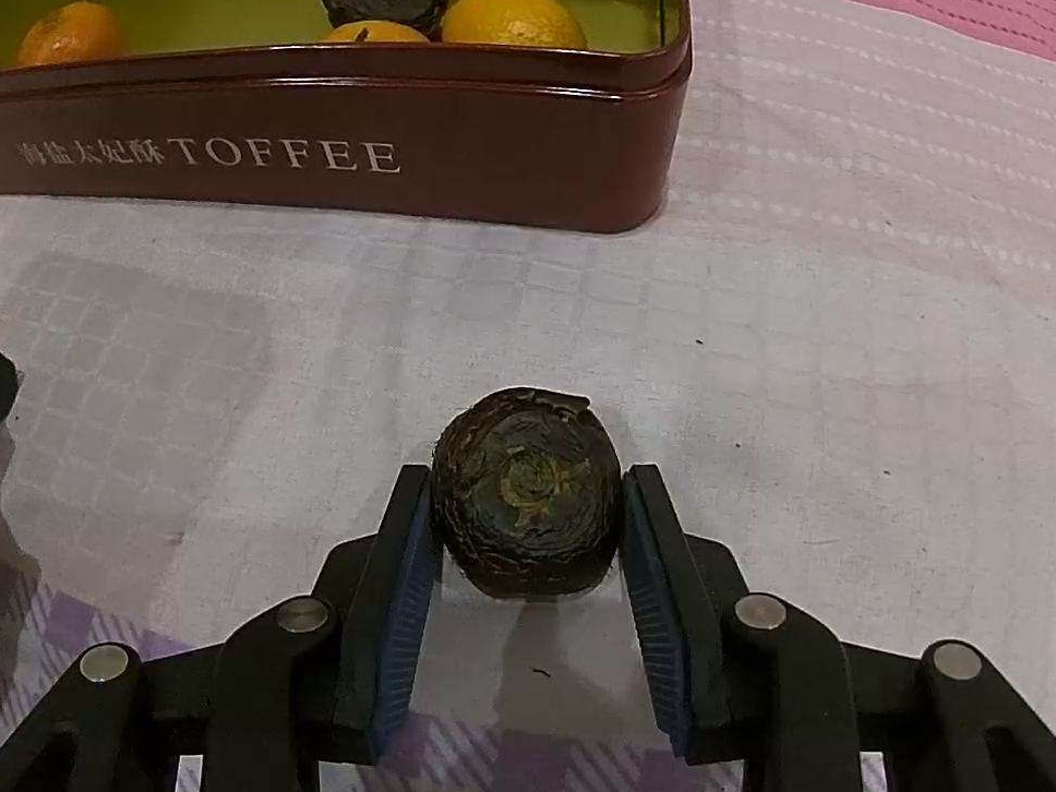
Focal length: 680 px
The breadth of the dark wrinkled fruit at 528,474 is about 3.2 cm.
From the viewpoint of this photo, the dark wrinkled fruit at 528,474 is 10.9 cm away.
